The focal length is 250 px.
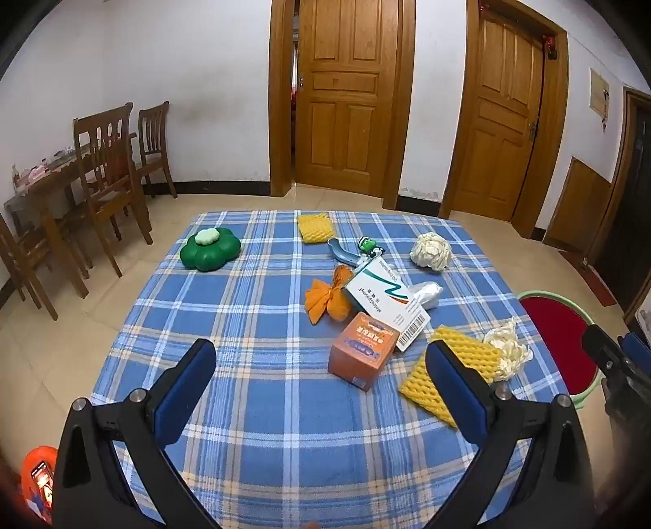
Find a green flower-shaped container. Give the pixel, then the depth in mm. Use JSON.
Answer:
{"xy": [210, 248], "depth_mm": 331}

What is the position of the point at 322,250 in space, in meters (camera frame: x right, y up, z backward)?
(-0.001, 0.028, -0.381)

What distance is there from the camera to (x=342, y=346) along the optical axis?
7.73 inches

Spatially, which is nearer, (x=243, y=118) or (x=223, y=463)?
(x=223, y=463)

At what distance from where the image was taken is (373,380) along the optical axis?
0.640 ft

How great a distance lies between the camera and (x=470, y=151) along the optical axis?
158.4cm

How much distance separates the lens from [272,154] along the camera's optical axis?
5.609 ft

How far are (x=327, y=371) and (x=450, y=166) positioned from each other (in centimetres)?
179.5

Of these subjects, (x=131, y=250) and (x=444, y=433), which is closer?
(x=444, y=433)

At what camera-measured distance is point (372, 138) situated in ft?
5.595

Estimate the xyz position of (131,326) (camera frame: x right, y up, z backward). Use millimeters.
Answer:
(-240, -72, -240)

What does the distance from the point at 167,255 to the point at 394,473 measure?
42.5 centimetres

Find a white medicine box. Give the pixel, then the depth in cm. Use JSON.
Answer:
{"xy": [387, 299], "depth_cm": 23.3}

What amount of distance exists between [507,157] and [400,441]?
7.576ft

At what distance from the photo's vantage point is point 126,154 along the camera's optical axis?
981mm

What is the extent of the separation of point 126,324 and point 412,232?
48.2 centimetres

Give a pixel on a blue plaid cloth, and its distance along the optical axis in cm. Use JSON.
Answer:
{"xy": [252, 318], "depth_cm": 27.2}

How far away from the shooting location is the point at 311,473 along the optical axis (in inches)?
5.74

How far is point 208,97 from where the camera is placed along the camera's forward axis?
4.755ft

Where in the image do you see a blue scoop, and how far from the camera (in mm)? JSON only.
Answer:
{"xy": [343, 254], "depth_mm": 358}

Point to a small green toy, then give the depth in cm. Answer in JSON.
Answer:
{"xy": [368, 246], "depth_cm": 37.1}

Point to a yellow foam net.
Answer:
(472,353)

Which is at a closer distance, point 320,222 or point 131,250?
point 320,222
